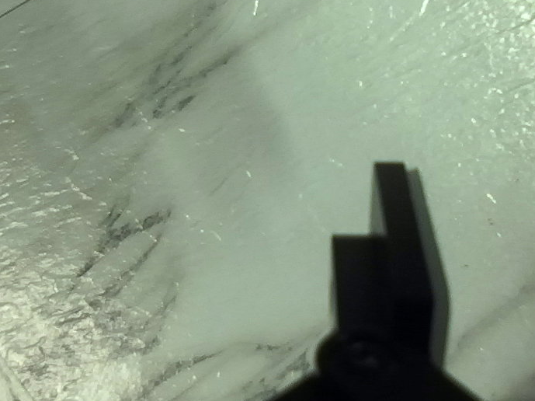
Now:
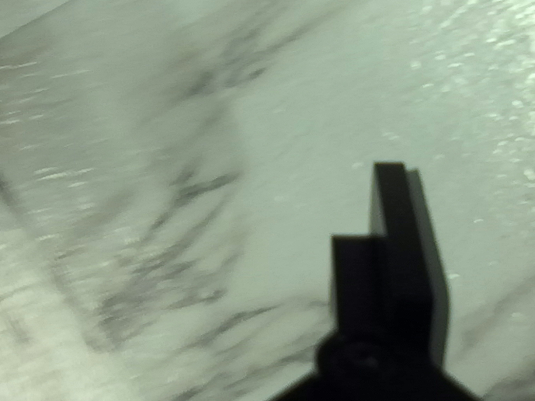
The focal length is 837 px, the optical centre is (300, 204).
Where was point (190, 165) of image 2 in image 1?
[117, 204]
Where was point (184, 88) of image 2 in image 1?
[105, 122]
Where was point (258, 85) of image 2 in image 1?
[188, 115]
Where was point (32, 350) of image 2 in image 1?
out of view
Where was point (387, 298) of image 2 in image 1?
on the gripper
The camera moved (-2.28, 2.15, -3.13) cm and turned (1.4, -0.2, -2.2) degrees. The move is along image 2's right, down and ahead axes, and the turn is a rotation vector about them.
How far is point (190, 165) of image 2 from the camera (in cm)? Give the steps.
Same point in image 1: (117, 204)
Lens distortion: small
Without the rotation = (117, 204) rotated by (-1.4, 0.2, 2.2) degrees = (120, 217)
Disparity in x = 120 − 190 = -70 px
Pixels from centre = 120 − 300 = -180 px
Depth = (focal length × move right − pixels from centre × move ahead) / disparity = (837 × (-2.28) − (-180) × (-3.13)) / (-70) = (-1908.36 − 563.4) / (-70) = -2471.76 / (-70) = 35.3 cm
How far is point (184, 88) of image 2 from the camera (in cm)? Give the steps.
Same point in image 1: (105, 122)
Lens distortion: small
Without the rotation = (105, 122) rotated by (-1.4, 0.2, 2.2) degrees = (111, 135)
Disparity in x = 111 − 184 = -73 px
Pixels from centre = 111 − 300 = -189 px
Depth = (focal length × move right − pixels from centre × move ahead) / disparity = (837 × (-2.28) − (-189) × (-3.13)) / (-73) = (-1908.36 − 591.57) / (-73) = -2499.93 / (-73) = 34.2 cm
